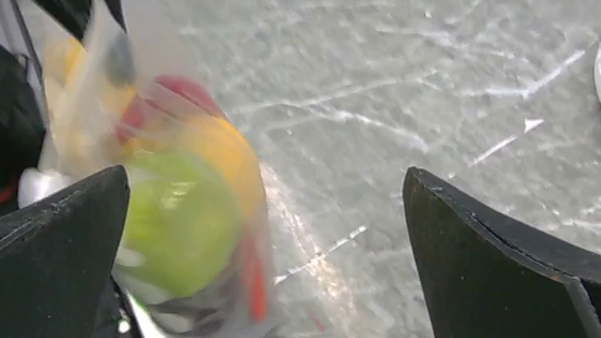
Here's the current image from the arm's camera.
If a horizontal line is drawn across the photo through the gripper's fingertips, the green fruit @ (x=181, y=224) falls below it.
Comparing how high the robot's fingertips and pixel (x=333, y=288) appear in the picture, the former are higher.
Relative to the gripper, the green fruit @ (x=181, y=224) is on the left.
